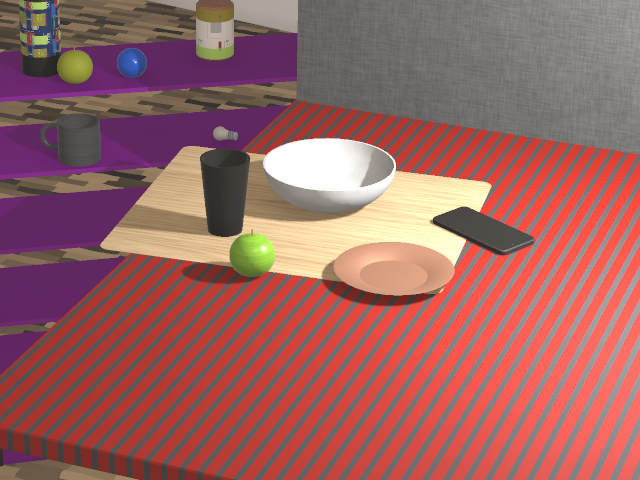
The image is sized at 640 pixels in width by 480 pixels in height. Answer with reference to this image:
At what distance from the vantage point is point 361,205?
2923 mm

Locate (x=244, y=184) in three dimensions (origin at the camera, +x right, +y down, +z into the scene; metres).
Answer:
(-0.107, -0.079, 2.847)

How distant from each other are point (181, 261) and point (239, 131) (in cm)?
125.1

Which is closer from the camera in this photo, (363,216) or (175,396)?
(175,396)

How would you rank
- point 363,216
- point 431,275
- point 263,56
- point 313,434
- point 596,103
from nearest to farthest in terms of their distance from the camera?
point 313,434 < point 431,275 < point 363,216 < point 596,103 < point 263,56

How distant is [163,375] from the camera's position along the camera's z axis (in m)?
2.507

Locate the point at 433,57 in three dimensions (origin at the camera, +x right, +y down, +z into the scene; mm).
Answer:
(185, -298, 3282)

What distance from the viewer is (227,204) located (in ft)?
9.336

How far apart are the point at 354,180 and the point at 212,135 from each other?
3.323 ft

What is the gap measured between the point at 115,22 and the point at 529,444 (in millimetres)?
4337

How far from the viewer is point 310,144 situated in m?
3.051

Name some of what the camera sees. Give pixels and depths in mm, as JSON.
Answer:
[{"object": "plate", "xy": [393, 268], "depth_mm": 2783}, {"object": "phone", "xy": [483, 230], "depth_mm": 2891}]

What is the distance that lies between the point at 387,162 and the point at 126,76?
0.973 metres

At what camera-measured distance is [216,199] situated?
9.329ft

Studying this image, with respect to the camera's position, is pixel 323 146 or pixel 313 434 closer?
pixel 313 434

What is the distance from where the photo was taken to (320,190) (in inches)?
113.35

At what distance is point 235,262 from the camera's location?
273.5 cm

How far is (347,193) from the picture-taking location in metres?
2.885
